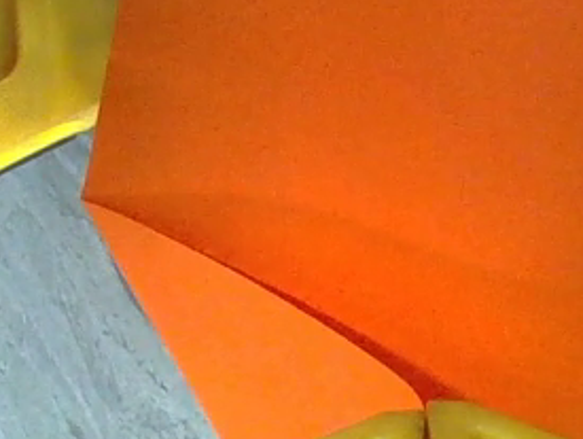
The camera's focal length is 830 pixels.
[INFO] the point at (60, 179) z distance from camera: 23 cm
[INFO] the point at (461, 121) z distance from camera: 11 cm
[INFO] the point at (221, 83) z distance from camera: 14 cm
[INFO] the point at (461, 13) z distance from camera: 11 cm
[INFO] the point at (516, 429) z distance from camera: 8 cm
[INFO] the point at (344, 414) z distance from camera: 13 cm
